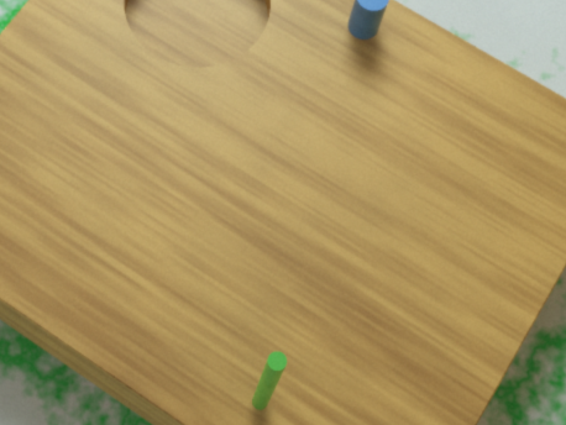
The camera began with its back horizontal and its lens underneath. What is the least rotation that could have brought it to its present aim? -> 20 deg
